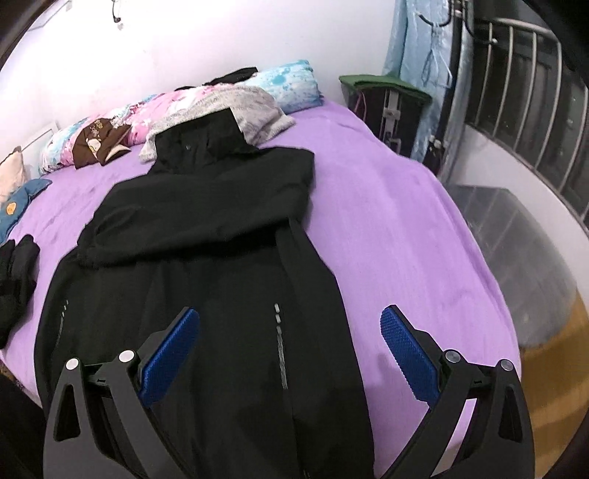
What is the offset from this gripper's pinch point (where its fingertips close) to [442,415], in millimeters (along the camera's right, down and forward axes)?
(41, 10, -89)

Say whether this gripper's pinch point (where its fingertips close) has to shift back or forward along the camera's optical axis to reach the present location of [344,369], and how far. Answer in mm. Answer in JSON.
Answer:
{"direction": "forward", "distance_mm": 58}

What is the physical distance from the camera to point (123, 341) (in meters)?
0.22

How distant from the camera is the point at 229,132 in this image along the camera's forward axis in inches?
19.02

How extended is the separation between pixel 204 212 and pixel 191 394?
29.2 centimetres

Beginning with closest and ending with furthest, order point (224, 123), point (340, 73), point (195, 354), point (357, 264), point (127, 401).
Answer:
point (127, 401) → point (195, 354) → point (357, 264) → point (224, 123) → point (340, 73)

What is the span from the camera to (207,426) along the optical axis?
17.2cm

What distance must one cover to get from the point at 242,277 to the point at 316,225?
13.3 centimetres

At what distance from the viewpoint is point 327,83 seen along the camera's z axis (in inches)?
41.34

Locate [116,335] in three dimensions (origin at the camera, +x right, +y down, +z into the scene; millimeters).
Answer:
(-232, 117, 227)

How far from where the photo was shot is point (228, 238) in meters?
0.30

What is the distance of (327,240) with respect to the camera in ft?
1.03

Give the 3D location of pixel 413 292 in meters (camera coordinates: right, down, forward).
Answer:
(0.144, 0.050, 0.234)

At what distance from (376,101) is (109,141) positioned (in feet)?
3.87

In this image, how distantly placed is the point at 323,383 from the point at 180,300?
20.2 cm

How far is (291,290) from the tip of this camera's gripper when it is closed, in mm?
130

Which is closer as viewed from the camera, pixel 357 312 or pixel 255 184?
pixel 357 312

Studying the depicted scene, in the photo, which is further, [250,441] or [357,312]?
[357,312]

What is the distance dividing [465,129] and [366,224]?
0.86m

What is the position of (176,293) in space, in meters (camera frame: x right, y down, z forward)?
(-0.152, 0.059, 0.277)

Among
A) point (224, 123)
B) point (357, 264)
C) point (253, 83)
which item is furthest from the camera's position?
point (253, 83)

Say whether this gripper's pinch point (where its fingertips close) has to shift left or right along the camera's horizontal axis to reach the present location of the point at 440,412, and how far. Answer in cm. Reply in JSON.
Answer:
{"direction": "right", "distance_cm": 4.1}

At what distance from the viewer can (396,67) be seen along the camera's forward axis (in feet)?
3.00

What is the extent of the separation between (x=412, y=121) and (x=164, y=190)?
1.00 m

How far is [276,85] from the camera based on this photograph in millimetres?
756

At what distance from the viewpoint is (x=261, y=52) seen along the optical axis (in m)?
0.91

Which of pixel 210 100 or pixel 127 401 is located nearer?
pixel 127 401
